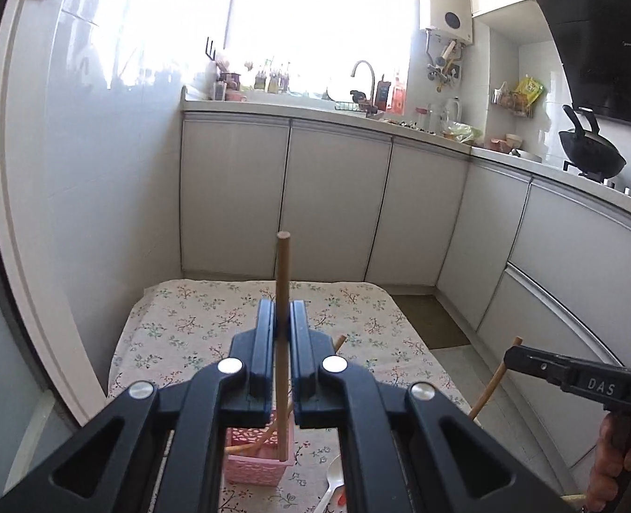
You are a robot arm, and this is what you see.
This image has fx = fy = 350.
Depth estimate for the surface at (415, 279), please. Use inches. Return JSON.
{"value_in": 52}
What's the range from the camera to the chopstick at pixel (283, 270) (inches)? Return JSON.
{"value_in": 4}
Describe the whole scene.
A dark gripper reaches over a floral-covered surface in a kitchen, with a small pink basket, wooden sticks and a white spoon in view. Pale cabinets run along the back and right, with a sink tap by a bright window and a black wok on the stove. At the right edge, a hand holds another dark gripper.
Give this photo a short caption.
Gripper with wooden stick in a kitchen
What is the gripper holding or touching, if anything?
The gripper appears to be holding an upright wooden stick between its jaws.
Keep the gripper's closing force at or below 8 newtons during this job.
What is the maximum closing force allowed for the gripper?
The maximum closing force allowed is 8 newtons.
Depth estimate for the surface at (150, 50), please. Use inches. Return JSON.
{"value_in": 19}
Let me check the distance from the pink basket at pixel (247, 469) to the surface at (194, 95). Use inches. Return JSON.
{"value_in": 45}
